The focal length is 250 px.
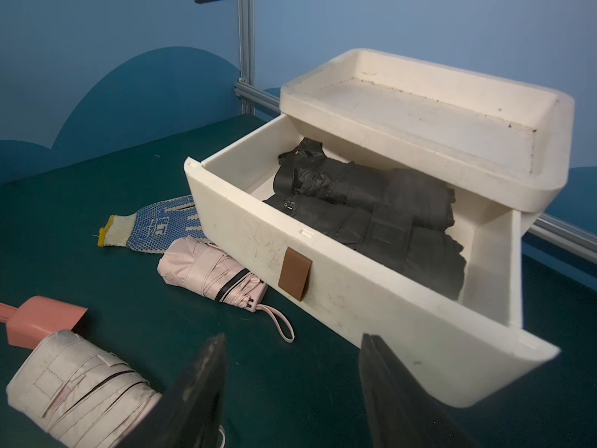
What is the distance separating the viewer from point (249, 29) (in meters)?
0.73

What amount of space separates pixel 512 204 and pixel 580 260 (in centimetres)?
42.5

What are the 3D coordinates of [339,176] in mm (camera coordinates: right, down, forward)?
(42, -46, 259)

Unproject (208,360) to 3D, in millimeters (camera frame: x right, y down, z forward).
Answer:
(-28, 39, 78)

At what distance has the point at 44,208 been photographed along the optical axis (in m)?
0.47

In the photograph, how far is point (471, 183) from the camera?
8.21 inches

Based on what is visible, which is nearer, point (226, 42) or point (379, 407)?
point (379, 407)

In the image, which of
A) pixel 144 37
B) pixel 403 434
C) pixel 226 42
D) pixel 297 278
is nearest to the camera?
pixel 403 434

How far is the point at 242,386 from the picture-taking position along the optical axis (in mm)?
300

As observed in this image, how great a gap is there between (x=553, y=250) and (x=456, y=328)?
510 mm

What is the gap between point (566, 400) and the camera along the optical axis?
33.5cm

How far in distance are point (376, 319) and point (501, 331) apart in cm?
6.2

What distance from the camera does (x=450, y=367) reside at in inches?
6.01

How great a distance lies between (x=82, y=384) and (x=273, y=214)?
257 millimetres

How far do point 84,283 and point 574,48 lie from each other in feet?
2.58

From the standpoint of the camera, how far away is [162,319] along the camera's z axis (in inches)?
13.48

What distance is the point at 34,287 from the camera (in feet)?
1.16

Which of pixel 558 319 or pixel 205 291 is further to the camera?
pixel 558 319

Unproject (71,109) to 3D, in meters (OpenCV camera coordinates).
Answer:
(-0.514, -0.241, 0.534)

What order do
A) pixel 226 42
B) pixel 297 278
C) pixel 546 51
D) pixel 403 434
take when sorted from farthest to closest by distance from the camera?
pixel 226 42
pixel 546 51
pixel 297 278
pixel 403 434

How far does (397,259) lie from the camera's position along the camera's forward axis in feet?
0.66

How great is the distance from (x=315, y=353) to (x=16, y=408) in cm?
31.3

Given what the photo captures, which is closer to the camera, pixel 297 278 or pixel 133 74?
pixel 297 278
